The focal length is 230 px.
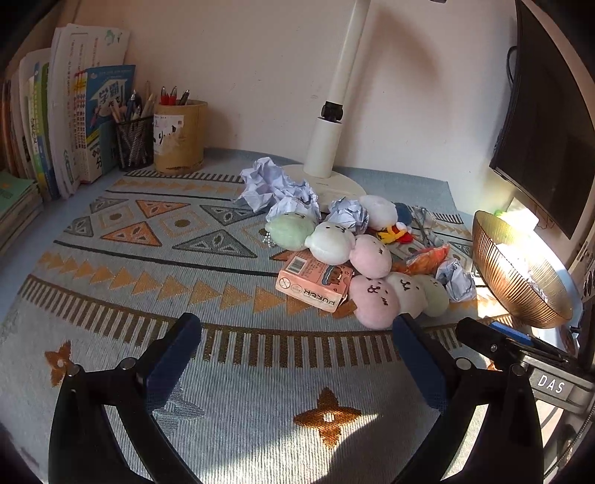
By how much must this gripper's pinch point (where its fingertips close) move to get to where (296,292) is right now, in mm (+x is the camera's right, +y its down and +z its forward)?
(1, 1, 53)

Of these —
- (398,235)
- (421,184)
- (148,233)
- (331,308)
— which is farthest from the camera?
(421,184)

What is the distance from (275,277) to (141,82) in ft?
1.53

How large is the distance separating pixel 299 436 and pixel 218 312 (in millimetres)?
106

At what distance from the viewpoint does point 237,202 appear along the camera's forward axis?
292 mm

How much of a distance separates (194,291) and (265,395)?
3.91 inches

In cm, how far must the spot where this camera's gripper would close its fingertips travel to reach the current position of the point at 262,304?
5.5

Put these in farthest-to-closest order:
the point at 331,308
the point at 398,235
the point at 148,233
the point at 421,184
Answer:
the point at 421,184 → the point at 398,235 → the point at 148,233 → the point at 331,308

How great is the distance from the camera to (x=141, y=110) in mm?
287

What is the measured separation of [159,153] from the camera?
30.1cm

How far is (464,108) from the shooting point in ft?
1.09

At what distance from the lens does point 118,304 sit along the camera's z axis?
140mm

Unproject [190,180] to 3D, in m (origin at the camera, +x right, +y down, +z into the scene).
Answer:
(-0.163, -0.107, 0.321)

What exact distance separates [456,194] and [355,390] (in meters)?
0.56

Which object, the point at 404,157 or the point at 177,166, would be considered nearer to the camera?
the point at 177,166

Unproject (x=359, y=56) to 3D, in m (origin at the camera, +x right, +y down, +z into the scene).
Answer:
(0.117, -0.349, 0.295)

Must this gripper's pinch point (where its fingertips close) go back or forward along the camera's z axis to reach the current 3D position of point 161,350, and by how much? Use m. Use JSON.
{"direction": "back", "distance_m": 0.061}

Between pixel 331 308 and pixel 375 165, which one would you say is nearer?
pixel 331 308

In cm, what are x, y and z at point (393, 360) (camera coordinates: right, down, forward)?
(7.8, 8.9, 15.4)

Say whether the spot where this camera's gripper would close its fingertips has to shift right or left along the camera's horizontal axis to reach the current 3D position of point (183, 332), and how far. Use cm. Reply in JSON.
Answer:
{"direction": "left", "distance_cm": 4.7}

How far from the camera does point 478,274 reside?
27.7cm

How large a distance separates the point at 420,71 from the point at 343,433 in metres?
0.55

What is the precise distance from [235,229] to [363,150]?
320mm

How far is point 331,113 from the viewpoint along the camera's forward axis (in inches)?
12.28

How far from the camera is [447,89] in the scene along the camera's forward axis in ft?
1.03

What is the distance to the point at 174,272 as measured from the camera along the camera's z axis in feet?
0.60

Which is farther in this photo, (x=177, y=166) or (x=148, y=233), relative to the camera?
(x=177, y=166)
